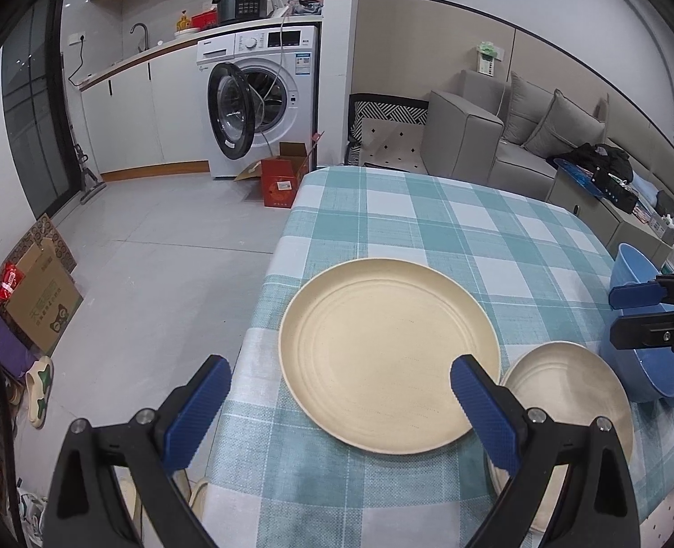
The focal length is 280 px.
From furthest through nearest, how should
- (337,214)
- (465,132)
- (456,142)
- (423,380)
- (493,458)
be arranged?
1. (456,142)
2. (465,132)
3. (337,214)
4. (423,380)
5. (493,458)

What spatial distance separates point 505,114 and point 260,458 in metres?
1.943

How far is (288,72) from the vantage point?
1.012 m

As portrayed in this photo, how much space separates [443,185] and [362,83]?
4.738 feet

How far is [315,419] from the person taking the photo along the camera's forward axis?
0.564ft

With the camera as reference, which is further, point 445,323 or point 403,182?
point 403,182

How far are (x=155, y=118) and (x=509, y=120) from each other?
217.1 cm

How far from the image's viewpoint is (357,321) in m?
0.261

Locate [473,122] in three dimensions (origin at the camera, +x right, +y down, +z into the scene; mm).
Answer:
(552, -622, 902)

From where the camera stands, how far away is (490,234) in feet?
1.300

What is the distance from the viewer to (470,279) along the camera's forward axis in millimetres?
319

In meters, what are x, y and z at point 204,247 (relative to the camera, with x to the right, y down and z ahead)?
(-0.539, -0.108, 1.031)

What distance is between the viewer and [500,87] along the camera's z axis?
1.205 m

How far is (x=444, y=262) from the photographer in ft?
1.112

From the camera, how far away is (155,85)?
1.077 meters

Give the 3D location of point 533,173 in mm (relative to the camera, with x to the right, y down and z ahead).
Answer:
(916, -473, 988)

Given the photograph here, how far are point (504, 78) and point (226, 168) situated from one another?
6.046 feet

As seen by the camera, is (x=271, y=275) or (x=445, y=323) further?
(x=271, y=275)

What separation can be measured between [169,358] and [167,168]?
143.2 centimetres

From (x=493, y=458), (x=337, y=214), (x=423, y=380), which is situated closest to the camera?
(x=493, y=458)

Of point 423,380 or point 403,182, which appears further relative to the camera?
point 403,182

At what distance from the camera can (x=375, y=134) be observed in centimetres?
171.4

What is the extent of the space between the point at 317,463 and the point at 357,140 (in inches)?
74.95
